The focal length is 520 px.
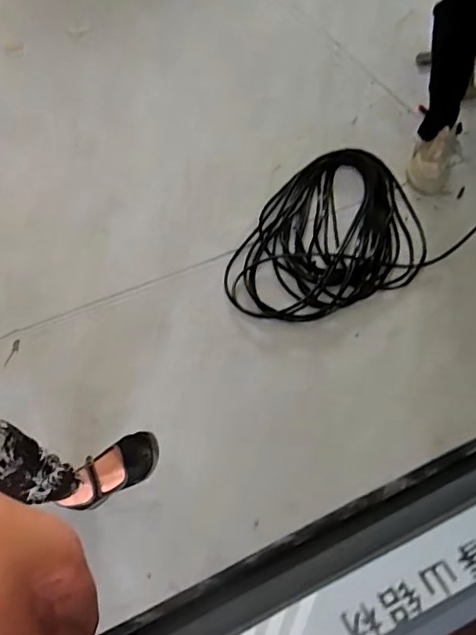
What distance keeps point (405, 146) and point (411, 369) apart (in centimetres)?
68.7

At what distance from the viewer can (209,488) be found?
100.0 centimetres

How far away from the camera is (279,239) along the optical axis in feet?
4.62

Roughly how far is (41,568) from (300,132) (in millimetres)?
1619

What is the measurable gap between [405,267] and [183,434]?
0.69m

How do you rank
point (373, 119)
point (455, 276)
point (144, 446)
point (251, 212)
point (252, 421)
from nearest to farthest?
point (144, 446)
point (252, 421)
point (455, 276)
point (251, 212)
point (373, 119)

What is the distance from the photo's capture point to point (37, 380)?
119.5 centimetres

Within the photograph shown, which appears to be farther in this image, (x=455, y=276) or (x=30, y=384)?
(x=455, y=276)

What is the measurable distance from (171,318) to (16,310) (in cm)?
39.3

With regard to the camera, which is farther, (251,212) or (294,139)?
(294,139)

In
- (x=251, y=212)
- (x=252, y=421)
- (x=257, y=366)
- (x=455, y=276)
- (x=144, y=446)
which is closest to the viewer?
(x=144, y=446)

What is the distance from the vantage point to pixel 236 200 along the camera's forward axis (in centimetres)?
159.1

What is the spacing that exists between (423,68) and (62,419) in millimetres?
1502

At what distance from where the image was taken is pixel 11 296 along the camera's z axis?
1.31m

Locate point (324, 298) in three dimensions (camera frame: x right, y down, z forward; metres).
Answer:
(0.206, -0.039, 1.314)

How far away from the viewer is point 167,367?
1214mm

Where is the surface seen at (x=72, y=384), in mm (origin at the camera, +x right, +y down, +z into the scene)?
(-389, 159, 1189)

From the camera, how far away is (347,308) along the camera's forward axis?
1.30m

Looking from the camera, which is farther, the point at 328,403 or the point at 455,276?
the point at 455,276

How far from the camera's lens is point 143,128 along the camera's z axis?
6.179ft

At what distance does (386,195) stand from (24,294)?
983mm

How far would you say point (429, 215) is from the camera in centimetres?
146.8

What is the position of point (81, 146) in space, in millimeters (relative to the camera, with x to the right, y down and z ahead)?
(-541, -572, 1844)
